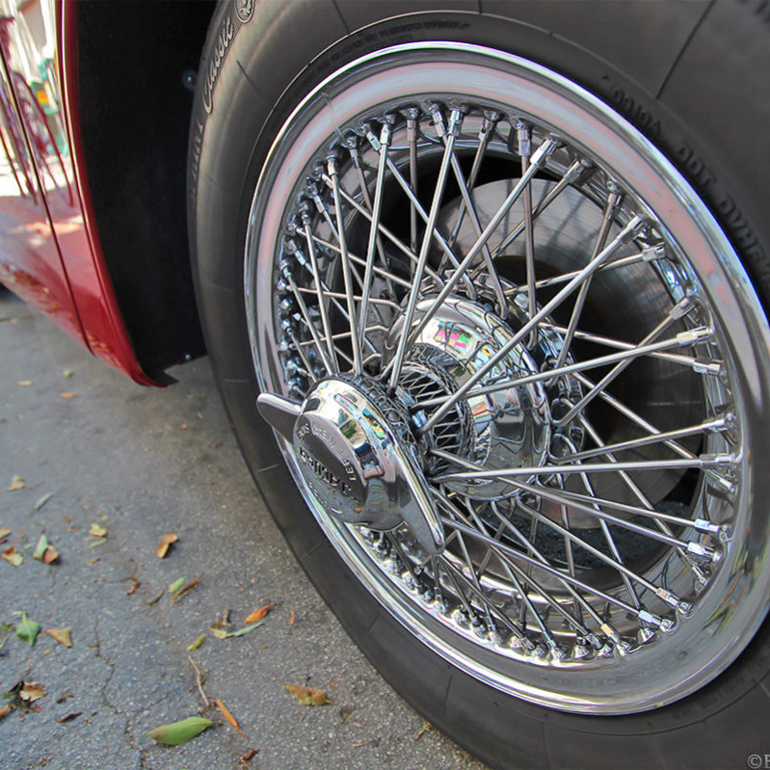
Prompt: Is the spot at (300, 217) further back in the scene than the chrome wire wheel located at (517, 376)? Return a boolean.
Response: True

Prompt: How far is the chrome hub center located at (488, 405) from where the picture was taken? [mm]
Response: 464mm

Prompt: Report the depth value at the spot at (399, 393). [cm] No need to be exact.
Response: 48cm

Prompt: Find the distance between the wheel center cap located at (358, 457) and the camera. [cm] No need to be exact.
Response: 48cm

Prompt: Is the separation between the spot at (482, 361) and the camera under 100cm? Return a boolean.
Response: True

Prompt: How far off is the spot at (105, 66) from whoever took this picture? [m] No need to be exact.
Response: 0.56m

